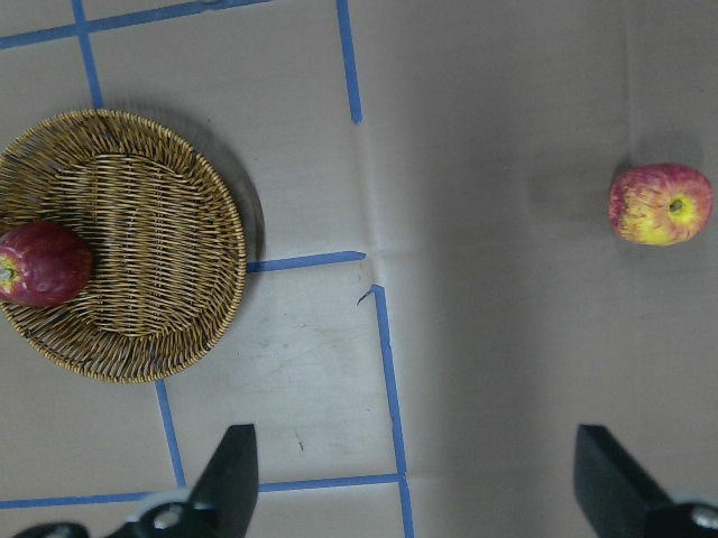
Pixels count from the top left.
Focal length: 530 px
**Give me the depth of the spot at pixel (248, 237). Roughly is fine.**
0.50 m.

**Judge whether the spot at pixel (360, 226) lies more than 1 m away from the camera.**
No.

**camera to the spot at pixel (666, 179) distance pls
Roughly is fine.**
0.41 m.

**From the camera, how far is the spot at pixel (436, 507)? Roughly is fine.**
0.55 m.

**Now find how far the spot at pixel (666, 179) is from the spot at pixel (220, 218). Roughly is fine.**
0.38 m.

**How far away from the viewer does the spot at pixel (86, 408) sit? Roughly is fine.**
0.55 m.

**Find the distance between the spot at pixel (264, 465) and the spot at pixel (360, 226). Roughly is fine.**
0.27 m.

